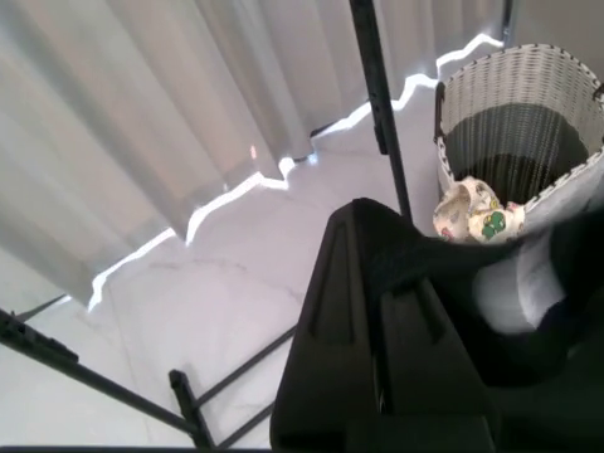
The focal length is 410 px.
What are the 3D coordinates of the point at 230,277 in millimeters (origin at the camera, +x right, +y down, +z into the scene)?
(-227, 165, 1335)

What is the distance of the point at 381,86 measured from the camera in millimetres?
727

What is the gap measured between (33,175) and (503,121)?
4.230 ft

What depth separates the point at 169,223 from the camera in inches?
56.54

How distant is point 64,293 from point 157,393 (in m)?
0.499

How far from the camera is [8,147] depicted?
1.085 m

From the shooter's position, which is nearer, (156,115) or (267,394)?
(267,394)

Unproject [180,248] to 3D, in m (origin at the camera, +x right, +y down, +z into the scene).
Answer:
(-0.428, 0.079, 1.476)

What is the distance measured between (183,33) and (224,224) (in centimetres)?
63.2

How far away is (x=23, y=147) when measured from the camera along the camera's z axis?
1103 millimetres

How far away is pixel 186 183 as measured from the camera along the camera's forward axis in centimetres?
144.3

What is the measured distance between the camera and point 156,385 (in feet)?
3.810

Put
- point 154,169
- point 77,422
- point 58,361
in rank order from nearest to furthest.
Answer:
1. point 58,361
2. point 77,422
3. point 154,169

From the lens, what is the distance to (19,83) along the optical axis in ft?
3.332

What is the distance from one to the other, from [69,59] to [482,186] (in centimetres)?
102.5

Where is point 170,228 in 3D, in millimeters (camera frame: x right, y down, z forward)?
(-465, 7, 1481)

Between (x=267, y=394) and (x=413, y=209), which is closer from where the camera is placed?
(x=267, y=394)

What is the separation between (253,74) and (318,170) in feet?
1.357

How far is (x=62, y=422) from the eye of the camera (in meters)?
1.159

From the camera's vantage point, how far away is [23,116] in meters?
1.060

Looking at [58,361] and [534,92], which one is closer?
[58,361]

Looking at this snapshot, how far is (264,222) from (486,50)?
1.180m

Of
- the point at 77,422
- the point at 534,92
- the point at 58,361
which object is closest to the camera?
the point at 58,361
